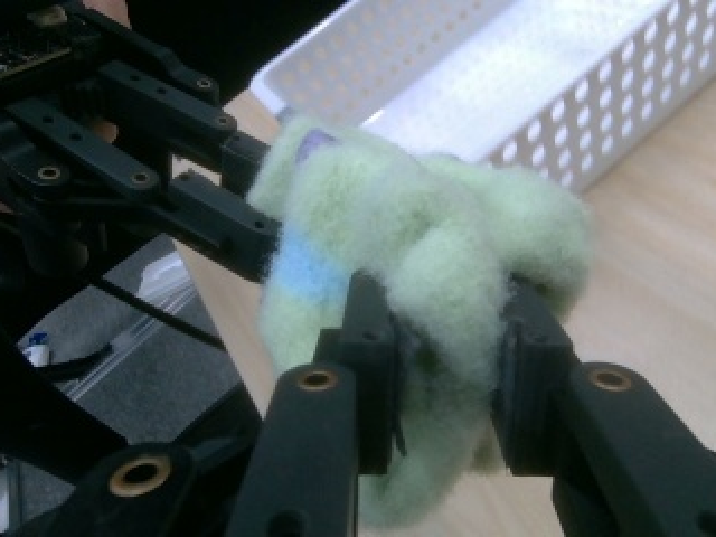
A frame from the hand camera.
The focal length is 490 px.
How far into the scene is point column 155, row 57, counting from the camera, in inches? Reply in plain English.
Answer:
The camera is separated from point column 155, row 57 by 7.2 inches.
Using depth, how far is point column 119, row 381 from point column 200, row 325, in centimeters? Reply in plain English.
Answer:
distance from point column 119, row 381 to point column 200, row 325 is roughly 29.9 centimeters
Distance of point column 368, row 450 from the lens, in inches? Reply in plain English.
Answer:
The z-distance from the camera to point column 368, row 450 is 3.0 inches.
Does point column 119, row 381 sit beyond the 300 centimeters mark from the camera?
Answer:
No.
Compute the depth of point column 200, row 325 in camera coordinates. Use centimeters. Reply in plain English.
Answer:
In camera coordinates, point column 200, row 325 has a depth of 135.2 centimeters.
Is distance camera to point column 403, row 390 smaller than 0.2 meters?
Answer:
Yes.
